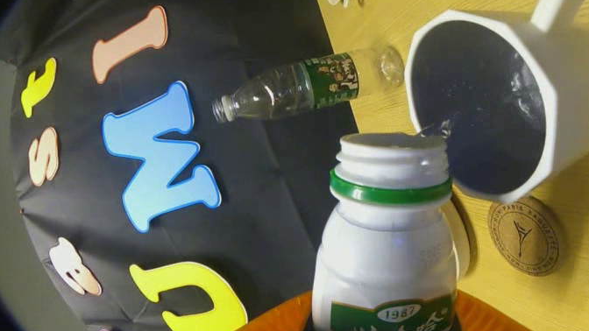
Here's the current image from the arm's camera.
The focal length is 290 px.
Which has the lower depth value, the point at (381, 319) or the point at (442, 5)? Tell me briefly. the point at (381, 319)
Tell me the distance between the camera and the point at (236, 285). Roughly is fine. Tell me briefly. Depth: 66 cm.
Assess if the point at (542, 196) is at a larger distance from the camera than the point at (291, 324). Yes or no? Yes
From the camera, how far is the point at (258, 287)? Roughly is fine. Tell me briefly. Its depth is about 66 cm.
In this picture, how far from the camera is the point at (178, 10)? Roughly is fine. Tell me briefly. The depth is 66 cm.
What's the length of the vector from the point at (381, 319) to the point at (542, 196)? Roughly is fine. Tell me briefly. Roughly 19 cm in a straight line.
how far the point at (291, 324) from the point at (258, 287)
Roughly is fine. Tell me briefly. About 62 cm.
